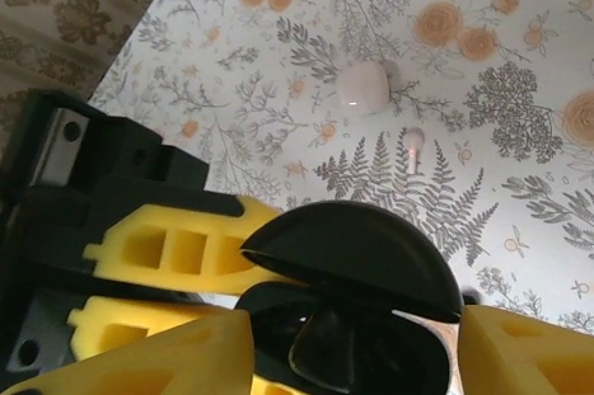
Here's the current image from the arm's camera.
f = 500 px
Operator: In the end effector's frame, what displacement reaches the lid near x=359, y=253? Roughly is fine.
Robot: 0 centimetres right, 1 centimetre up and 1 centimetre forward
